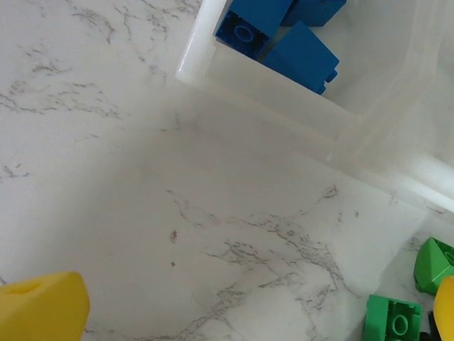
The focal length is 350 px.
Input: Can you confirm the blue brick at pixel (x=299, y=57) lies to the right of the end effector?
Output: yes
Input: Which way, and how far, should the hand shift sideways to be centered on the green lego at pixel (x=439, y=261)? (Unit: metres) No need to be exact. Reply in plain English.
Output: Best guess: 0.13 metres to the right.
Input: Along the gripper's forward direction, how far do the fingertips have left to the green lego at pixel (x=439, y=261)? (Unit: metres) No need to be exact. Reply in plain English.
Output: 0.13 metres ahead.
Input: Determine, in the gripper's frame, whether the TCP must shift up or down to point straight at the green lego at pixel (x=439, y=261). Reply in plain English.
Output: The gripper should go down.
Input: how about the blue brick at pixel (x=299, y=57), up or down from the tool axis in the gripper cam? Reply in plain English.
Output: Up, in the image.
